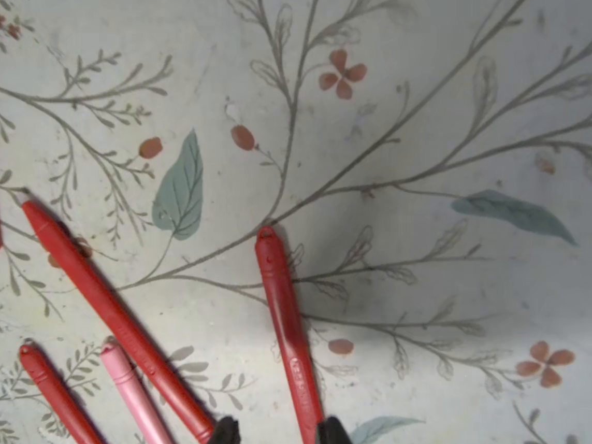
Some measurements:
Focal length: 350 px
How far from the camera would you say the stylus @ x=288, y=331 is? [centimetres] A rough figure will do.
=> About 11 cm
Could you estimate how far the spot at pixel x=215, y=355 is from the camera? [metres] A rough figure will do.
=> About 0.12 m
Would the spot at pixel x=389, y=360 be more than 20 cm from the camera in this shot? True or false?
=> False
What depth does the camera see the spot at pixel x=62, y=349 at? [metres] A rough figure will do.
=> About 0.13 m
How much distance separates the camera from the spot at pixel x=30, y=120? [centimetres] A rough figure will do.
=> About 11 cm
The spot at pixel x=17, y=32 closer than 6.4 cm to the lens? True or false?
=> False
